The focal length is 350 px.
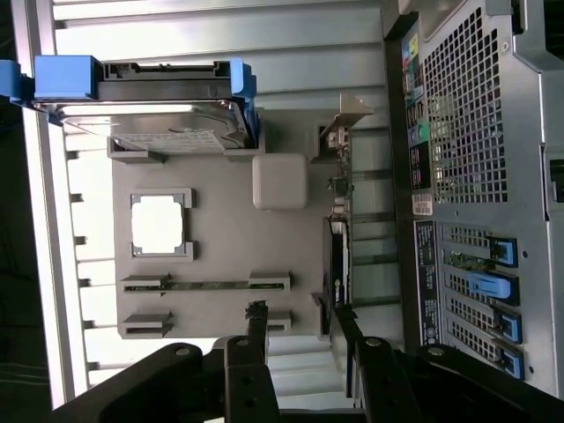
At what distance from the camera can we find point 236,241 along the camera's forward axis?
31.8 cm

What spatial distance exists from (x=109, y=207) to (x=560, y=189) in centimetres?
33.4

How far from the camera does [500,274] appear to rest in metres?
0.19

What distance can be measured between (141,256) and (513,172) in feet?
0.92

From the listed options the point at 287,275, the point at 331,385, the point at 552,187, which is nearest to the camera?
the point at 552,187

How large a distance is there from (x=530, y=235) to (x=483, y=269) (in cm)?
4.9

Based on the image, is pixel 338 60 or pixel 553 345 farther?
pixel 338 60

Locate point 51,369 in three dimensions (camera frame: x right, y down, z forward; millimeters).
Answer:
(-218, 147, 326)

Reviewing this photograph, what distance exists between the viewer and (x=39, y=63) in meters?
0.16

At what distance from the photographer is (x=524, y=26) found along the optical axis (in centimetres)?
17.0

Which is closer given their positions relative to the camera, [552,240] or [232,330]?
[552,240]

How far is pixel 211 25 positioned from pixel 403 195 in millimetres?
236

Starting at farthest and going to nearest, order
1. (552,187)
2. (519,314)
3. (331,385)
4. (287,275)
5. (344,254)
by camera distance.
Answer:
(331,385) → (287,275) → (344,254) → (519,314) → (552,187)

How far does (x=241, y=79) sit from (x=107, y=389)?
0.425 ft

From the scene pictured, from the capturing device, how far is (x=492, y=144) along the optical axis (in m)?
0.19

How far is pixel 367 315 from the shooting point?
0.33 metres

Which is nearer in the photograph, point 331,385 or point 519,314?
point 519,314

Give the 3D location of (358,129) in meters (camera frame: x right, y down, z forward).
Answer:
(0.072, -0.081, 0.323)

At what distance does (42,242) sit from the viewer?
0.32 m

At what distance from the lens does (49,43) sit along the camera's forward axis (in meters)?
0.32

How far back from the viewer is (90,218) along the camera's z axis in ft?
1.07

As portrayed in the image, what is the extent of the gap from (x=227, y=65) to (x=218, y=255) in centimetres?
18.9

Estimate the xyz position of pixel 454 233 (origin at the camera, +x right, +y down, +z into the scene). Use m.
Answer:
(0.126, 0.013, 0.250)
